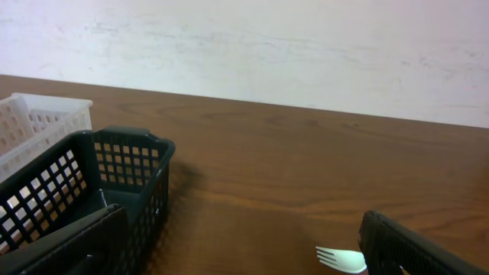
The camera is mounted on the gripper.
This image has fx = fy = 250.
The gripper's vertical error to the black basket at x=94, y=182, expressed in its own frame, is 116 mm down.
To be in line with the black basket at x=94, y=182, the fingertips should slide 194 mm left.
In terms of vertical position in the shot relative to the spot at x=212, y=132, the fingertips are further down.
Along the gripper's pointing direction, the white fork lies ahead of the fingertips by 116 mm.
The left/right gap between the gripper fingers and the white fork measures 112 mm right.
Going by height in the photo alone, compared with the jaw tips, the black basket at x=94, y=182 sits higher.
